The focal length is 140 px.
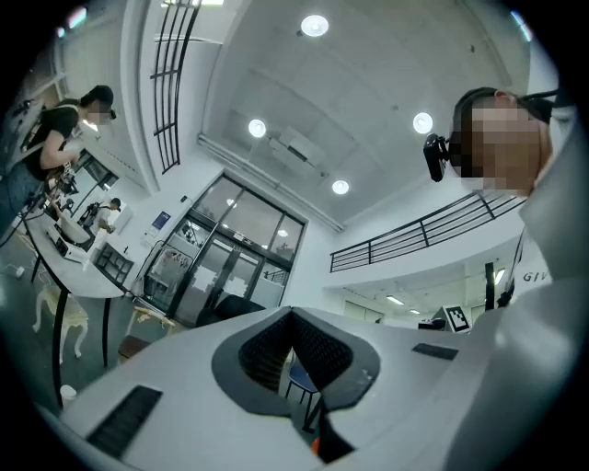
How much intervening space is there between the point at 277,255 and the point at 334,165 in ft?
11.799

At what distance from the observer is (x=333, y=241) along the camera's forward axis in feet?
17.570

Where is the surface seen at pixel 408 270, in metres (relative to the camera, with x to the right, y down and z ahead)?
(2.388, 0.743, 2.359)

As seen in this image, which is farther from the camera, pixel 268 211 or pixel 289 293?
pixel 268 211

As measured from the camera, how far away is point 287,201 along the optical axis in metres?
4.840

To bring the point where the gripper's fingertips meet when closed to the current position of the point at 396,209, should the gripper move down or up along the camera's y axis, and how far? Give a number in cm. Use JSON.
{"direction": "up", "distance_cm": 82.3}

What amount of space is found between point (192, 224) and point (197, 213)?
1.016 ft

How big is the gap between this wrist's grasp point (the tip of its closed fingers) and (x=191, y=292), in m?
3.825

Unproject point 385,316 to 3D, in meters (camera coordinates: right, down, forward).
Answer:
(4.553, 4.043, 5.557)

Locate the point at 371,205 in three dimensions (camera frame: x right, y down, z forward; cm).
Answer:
(286.1, -107.7, 463.2)

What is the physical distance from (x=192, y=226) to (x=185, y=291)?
1696mm

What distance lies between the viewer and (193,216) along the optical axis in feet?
10.971

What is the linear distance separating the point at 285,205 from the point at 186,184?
3.181 m

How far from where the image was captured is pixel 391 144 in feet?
10.666

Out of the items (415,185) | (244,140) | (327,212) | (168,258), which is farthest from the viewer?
(327,212)

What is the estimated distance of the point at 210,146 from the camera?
146.49 inches

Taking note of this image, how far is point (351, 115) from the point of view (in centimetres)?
309.1

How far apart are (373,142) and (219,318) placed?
5.203m

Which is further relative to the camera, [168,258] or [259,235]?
[259,235]

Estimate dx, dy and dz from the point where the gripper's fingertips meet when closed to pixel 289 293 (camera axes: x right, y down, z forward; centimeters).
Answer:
(-9.9, 160.1, 362.7)

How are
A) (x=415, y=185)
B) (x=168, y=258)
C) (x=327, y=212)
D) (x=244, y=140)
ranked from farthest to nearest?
(x=327, y=212) > (x=244, y=140) > (x=415, y=185) > (x=168, y=258)

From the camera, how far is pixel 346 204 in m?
5.376

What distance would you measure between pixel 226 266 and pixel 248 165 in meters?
3.144

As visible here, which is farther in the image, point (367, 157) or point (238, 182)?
point (238, 182)

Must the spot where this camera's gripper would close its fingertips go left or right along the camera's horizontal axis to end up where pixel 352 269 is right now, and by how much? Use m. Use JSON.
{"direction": "right", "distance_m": 1.710}

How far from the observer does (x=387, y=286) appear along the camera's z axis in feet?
10.667

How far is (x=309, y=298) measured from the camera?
398.3 centimetres
